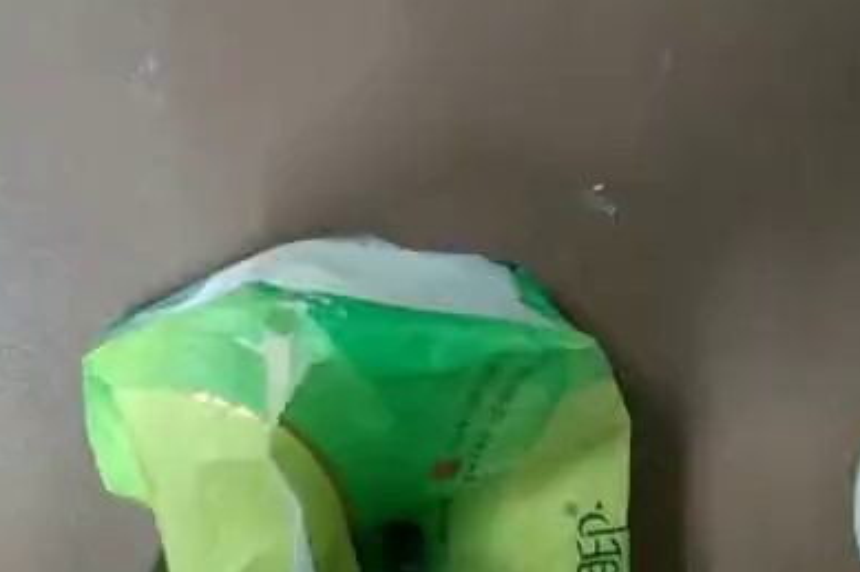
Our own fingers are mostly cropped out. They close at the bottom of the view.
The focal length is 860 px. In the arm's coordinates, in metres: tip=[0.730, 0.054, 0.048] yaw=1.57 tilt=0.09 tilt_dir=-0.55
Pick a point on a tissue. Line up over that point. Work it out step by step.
Tissue: pixel (348, 438)
Where the gripper would land: (303, 563)
Offset right in the image ≈ 0.010 m
Offset up in the image ≈ 0.033 m
Image right, in the arm's axes = (cos(yaw), sin(yaw)) = (cos(1.57), sin(1.57)) = (0.001, 1.000)
Image up, in the arm's axes = (-sin(yaw), cos(yaw)) = (-1.000, 0.001)
Move = offset right × image right + offset up × image up = 0.010 × (0.001, 1.000) + 0.033 × (-1.000, 0.001) = (-0.033, 0.010) m
Goal = tip + move = (0.730, 0.054) + (-0.033, 0.010) = (0.697, 0.064) m
Length of the move = √((-0.033)² + 0.010²) = 0.034 m
Lined up before the move (within 0.02 m)? 0.034 ≥ 0.02, so no
